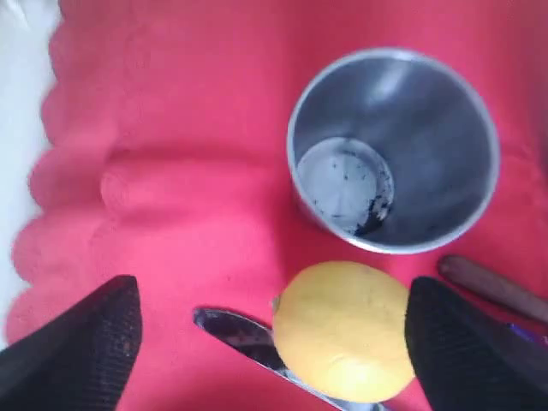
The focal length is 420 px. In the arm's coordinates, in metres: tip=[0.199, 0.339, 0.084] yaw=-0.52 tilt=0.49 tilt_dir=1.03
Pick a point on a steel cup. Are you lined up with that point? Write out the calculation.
Steel cup: pixel (394, 145)
Going straight down, the gripper lands at: (268, 280)
Gap right in the picture ~ 0.063 m
Gap up in the picture ~ 0.069 m
Picture right, in the arm's axes = (cos(yaw), sin(yaw)) = (cos(-0.52), sin(-0.52)) = (0.868, -0.497)
Picture up, in the arm's axes = (-sin(yaw), cos(yaw)) = (0.497, 0.868)
Move = gap right * picture right + gap up * picture up = 0.063 * (0.868, -0.497) + 0.069 * (0.497, 0.868) = (0.089, 0.029) m
Target = tip + move = (0.199, 0.339) + (0.089, 0.029) = (0.288, 0.368) m
Distance to move = sqrt(0.089**2 + 0.029**2) = 0.094 m
Lined up (within 0.02 m)? 0.094 >= 0.02, so no
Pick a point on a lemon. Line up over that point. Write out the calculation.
Lemon: pixel (342, 330)
Going straight down, the gripper lands at: (268, 280)
Gap right in the picture ~ 0.028 m
Gap up in the picture ~ -0.014 m
Picture right, in the arm's axes = (cos(yaw), sin(yaw)) = (cos(-0.52), sin(-0.52)) = (0.868, -0.497)
Picture up, in the arm's axes = (-sin(yaw), cos(yaw)) = (0.497, 0.868)
Move = gap right * picture right + gap up * picture up = 0.028 * (0.868, -0.497) + (-0.014) * (0.497, 0.868) = (0.017, -0.026) m
Target = tip + move = (0.199, 0.339) + (0.017, -0.026) = (0.216, 0.313) m
Distance to move = sqrt(0.017**2 + (-0.026)**2) = 0.031 m
Already lined up (within 0.02 m)? 0.031 >= 0.02, so no
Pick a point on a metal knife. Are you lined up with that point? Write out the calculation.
Metal knife: pixel (235, 330)
Going straight down, the gripper lands at: (268, 280)
Gap right in the picture ~ -0.016 m
Gap up in the picture ~ -0.024 m
Picture right, in the arm's axes = (cos(yaw), sin(yaw)) = (cos(-0.52), sin(-0.52)) = (0.868, -0.497)
Picture up, in the arm's axes = (-sin(yaw), cos(yaw)) = (0.497, 0.868)
Move = gap right * picture right + gap up * picture up = -0.016 * (0.868, -0.497) + (-0.024) * (0.497, 0.868) = (-0.026, -0.013) m
Target = tip + move = (0.199, 0.339) + (-0.026, -0.013) = (0.173, 0.326) m
Distance to move = sqrt((-0.026)**2 + (-0.013)**2) = 0.029 m
Lined up (within 0.02 m)? 0.029 >= 0.02, so no
